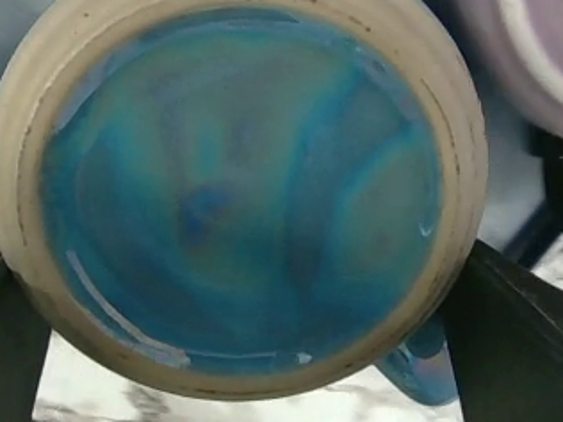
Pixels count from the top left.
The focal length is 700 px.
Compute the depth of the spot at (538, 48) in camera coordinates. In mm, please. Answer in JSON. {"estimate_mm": 127}
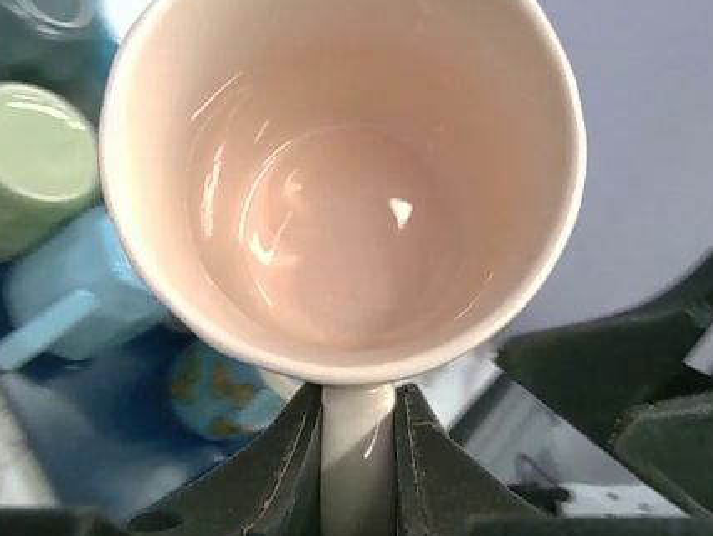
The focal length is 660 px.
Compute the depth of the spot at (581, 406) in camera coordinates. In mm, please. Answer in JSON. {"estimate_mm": 246}
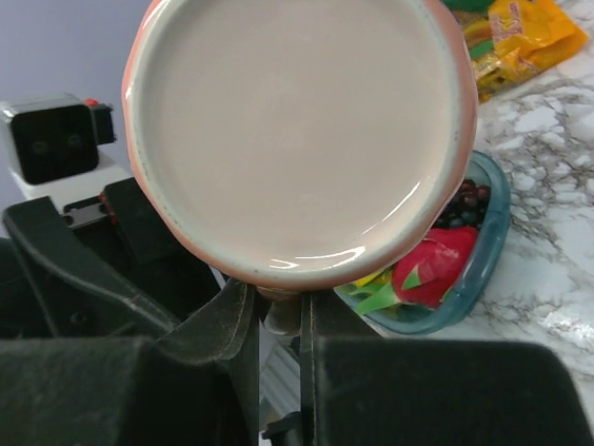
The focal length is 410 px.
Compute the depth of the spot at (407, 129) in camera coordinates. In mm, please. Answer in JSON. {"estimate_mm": 80}
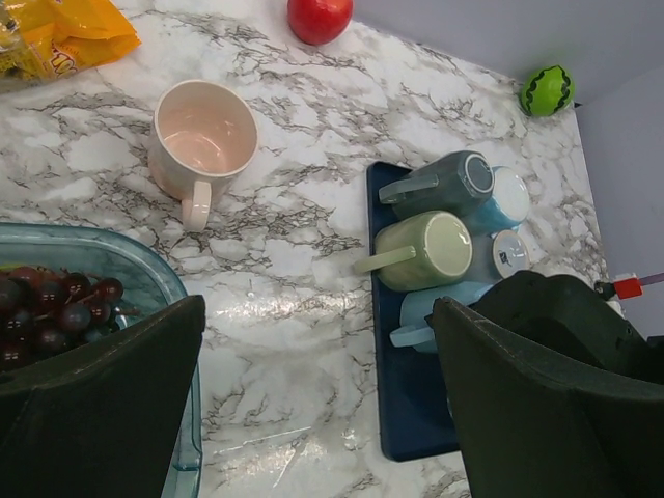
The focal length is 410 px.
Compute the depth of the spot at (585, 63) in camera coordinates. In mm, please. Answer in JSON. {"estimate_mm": 726}
